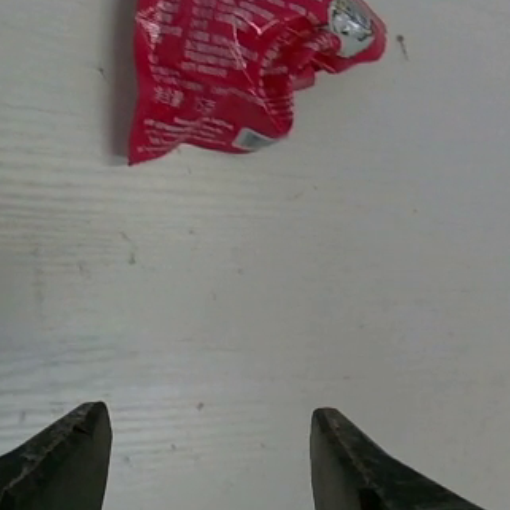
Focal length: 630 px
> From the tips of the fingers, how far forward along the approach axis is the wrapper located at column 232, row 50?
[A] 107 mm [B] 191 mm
A
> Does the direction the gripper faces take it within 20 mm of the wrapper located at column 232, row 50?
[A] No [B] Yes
A
